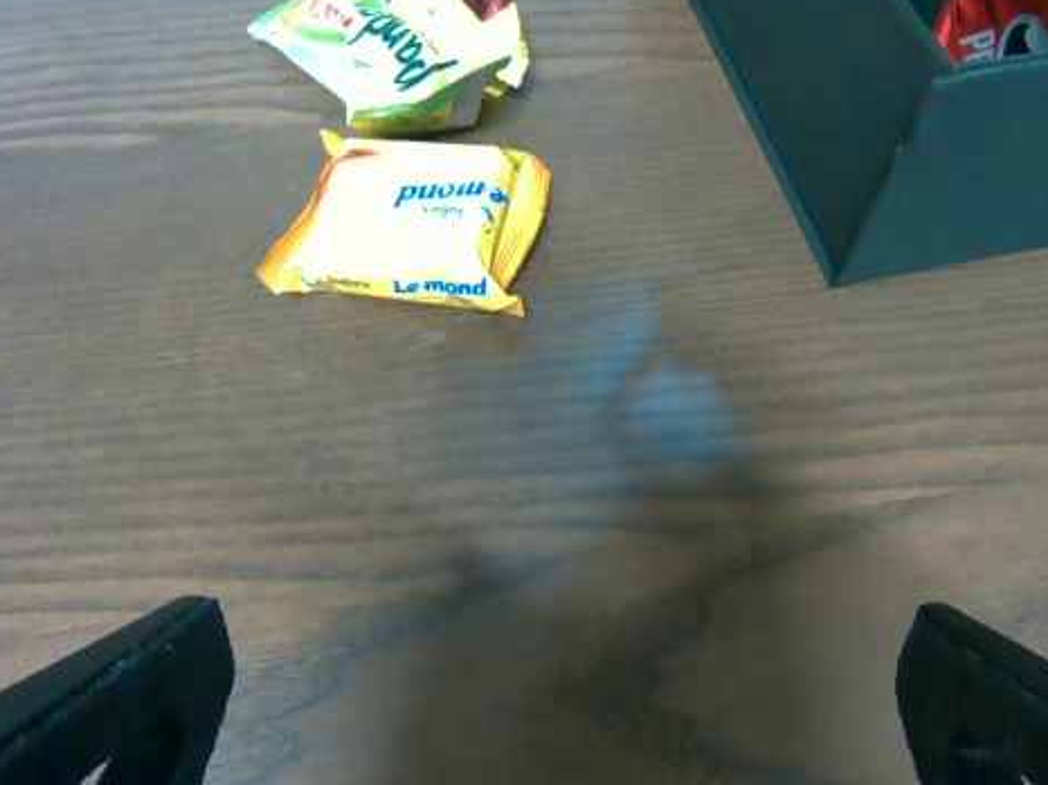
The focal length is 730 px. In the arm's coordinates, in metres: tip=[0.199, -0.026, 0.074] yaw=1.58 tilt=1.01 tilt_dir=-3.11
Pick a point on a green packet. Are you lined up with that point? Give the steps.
Green packet: pixel (405, 68)
Where the gripper would land if it went straight down: (566, 720)
Error right in the picture ≈ -0.052 m
Error up in the picture ≈ 0.188 m
Picture right, in the arm's axes = (cos(yaw), sin(yaw)) = (cos(1.58), sin(1.58)) = (-0.009, 1.000)
Picture up, in the arm's axes = (-sin(yaw), cos(yaw)) = (-1.000, -0.009)
Move = error right · picture right + error up · picture up = -0.052 · (-0.009, 1.000) + 0.188 · (-1.000, -0.009) = (-0.188, -0.054) m
Target = tip + move = (0.199, -0.026) + (-0.188, -0.054) = (0.011, -0.080) m
Length of the move = √((-0.188)² + (-0.054)²) = 0.196 m
Lined up (within 0.02 m)? 0.196 ≥ 0.02, so no
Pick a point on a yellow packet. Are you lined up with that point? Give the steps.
Yellow packet: pixel (414, 226)
Where the gripper would land if it went straight down: (566, 720)
Error right in the picture ≈ -0.045 m
Error up in the picture ≈ 0.131 m
Picture right, in the arm's axes = (cos(yaw), sin(yaw)) = (cos(1.58), sin(1.58)) = (-0.009, 1.000)
Picture up, in the arm's axes = (-sin(yaw), cos(yaw)) = (-1.000, -0.009)
Move = error right · picture right + error up · picture up = -0.045 · (-0.009, 1.000) + 0.131 · (-1.000, -0.009) = (-0.131, -0.046) m
Target = tip + move = (0.199, -0.026) + (-0.131, -0.046) = (0.068, -0.072) m
Length of the move = √((-0.131)² + (-0.046)²) = 0.139 m
Lined up (within 0.02 m)? 0.139 ≥ 0.02, so no
